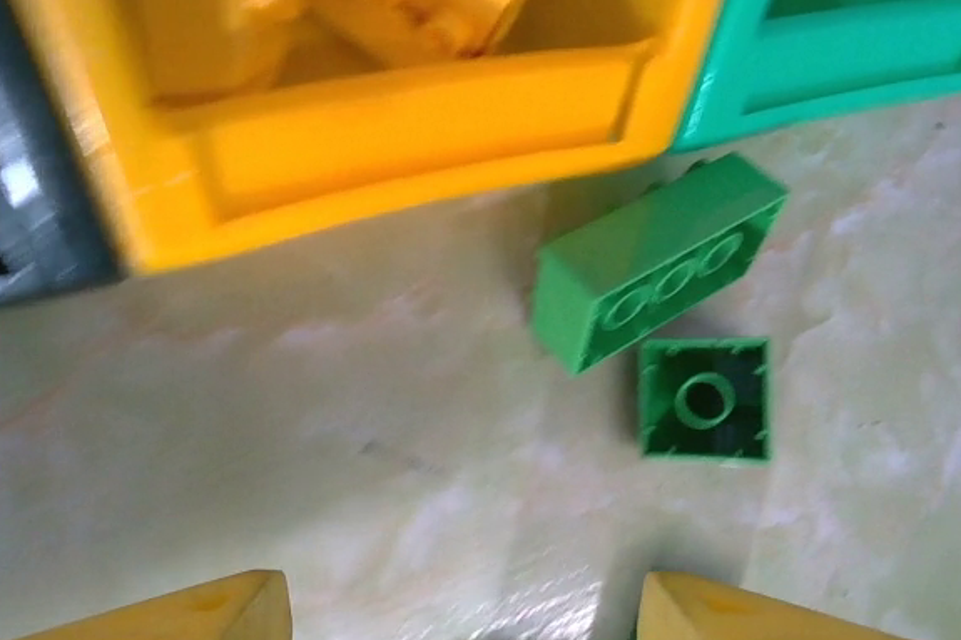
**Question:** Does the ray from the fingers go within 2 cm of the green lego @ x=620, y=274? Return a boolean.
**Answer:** False

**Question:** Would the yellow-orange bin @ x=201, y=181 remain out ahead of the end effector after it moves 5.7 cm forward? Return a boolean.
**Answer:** False

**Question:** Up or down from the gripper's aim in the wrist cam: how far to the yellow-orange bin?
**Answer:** Up by 4.5 cm

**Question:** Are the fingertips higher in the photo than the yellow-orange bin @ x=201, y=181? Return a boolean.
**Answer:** False

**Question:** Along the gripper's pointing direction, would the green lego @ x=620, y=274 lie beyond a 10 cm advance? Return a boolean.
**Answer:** False

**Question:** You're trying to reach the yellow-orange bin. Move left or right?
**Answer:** Left

